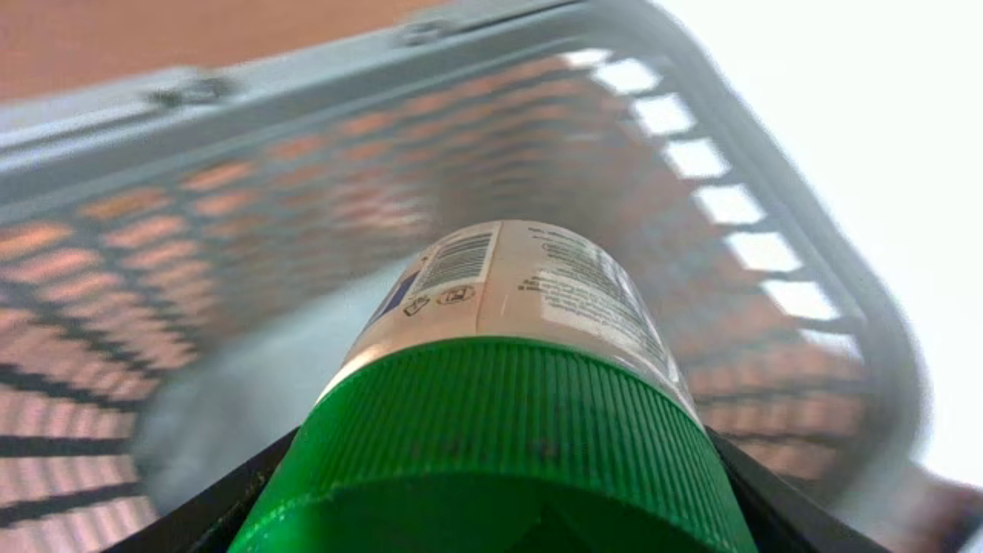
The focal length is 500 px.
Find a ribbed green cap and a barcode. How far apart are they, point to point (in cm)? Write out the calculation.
Ribbed green cap: pixel (493, 444), depth ≈ 5.2 cm
Barcode: pixel (466, 269), depth ≈ 9.2 cm
Gap across the image ≈ 2.0 cm
Depth gap = 9.2 - 5.2 = 4.0 cm
Distance = sqrt(gap across the image^2 + depth gap^2) = sqrt(2.0^2 + 4.0^2) = 4.5 cm
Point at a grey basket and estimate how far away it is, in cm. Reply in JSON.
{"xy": [217, 191], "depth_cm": 22.3}
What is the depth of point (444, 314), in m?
0.076
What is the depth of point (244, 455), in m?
0.360
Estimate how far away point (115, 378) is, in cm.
30.4
